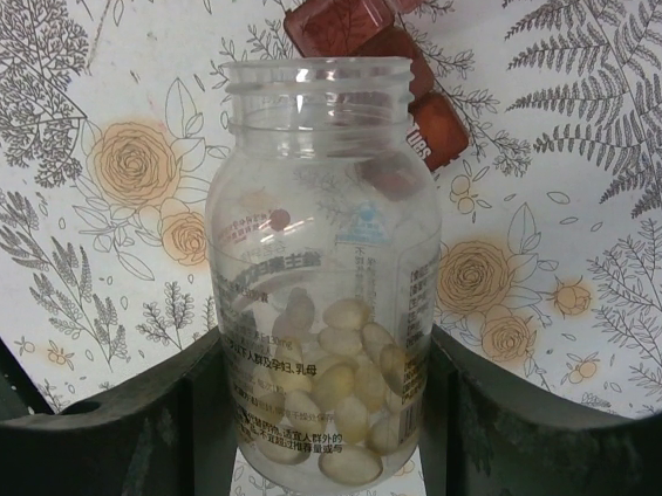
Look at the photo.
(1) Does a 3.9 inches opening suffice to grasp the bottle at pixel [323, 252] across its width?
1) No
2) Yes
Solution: 2
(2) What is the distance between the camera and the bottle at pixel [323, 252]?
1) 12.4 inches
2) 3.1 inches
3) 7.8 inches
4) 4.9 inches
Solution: 2
